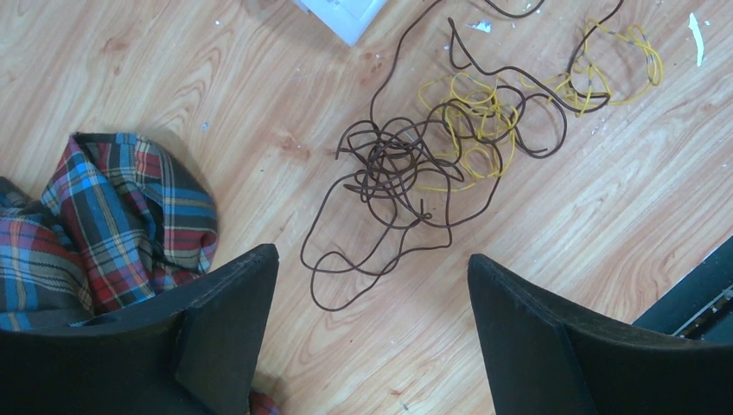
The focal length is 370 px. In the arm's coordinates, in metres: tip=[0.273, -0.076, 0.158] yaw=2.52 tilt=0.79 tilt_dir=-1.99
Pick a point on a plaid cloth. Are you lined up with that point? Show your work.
Plaid cloth: at (105, 244)
Spot straight below the gripper: (410, 217)
Error right in the image ≈ -0.220 m
Error up in the image ≈ -0.022 m
Image right, in the arm's axes = (cos(yaw), sin(yaw)) = (cos(2.52), sin(2.52)) = (-0.813, 0.582)
Image up, in the arm's axes = (-sin(yaw), cos(yaw)) = (-0.582, -0.813)
Move = error right × image right + error up × image up = -0.220 × (-0.813, 0.582) + (-0.022) × (-0.582, -0.813) = (0.192, -0.110) m
Goal = tip + move = (0.273, -0.076) + (0.192, -0.110) = (0.465, -0.186) m
Length of the move = √(0.192² + (-0.110)²) = 0.221 m
Lined up (within 0.02 m)? 0.221 ≥ 0.02, so no
